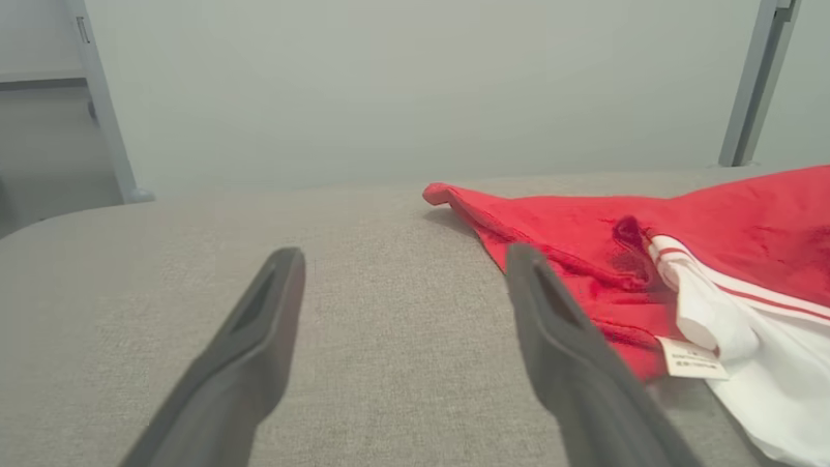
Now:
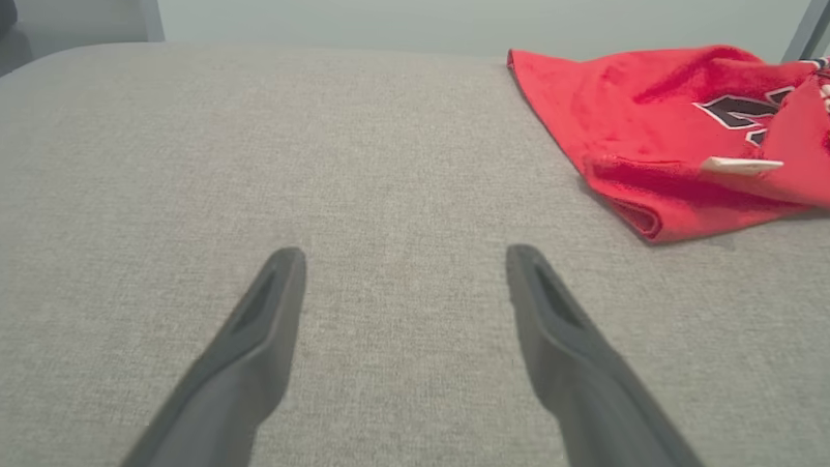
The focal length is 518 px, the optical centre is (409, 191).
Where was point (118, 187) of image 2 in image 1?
[81, 392]
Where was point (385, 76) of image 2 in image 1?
[343, 225]
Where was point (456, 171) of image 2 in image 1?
[413, 329]
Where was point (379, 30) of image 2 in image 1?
[343, 157]
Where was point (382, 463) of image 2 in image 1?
out of view
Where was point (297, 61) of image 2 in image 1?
[258, 219]
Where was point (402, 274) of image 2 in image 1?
[362, 461]
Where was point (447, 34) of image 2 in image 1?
[408, 154]
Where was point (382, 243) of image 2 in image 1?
[342, 427]
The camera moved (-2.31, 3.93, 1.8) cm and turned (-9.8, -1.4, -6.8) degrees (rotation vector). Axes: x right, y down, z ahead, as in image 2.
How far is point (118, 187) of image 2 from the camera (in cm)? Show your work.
In image 1: (81, 392)
Lens distortion: small
Corrected for the turn = (81, 392) rotated by (9.8, 1.4, 6.8) degrees = (97, 257)
Disparity in y = 257 - 187 = 70 px
Pixels from centre = 257 - 191 = 66 px
Depth = (focal length * move down - pixels from centre * move ahead) / disparity = (518 * 3.93 - 66 * 1.8) / 70 = (2035.74 - 118.8) / 70 = 1916.94 / 70 = 27.4 cm
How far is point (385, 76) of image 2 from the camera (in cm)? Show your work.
In image 1: (343, 225)
Lens distortion: small
Corrected for the turn = (343, 225) rotated by (9.8, 1.4, 6.8) degrees = (357, 129)
Disparity in y = 129 - 76 = 53 px
Pixels from centre = 129 - 191 = -62 px
Depth = (focal length * move down - pixels from centre * move ahead) / disparity = (518 * 3.93 - (-62) * 1.8) / 53 = (2035.74 - (-111.6)) / 53 = 2147.34 / 53 = 40.5 cm
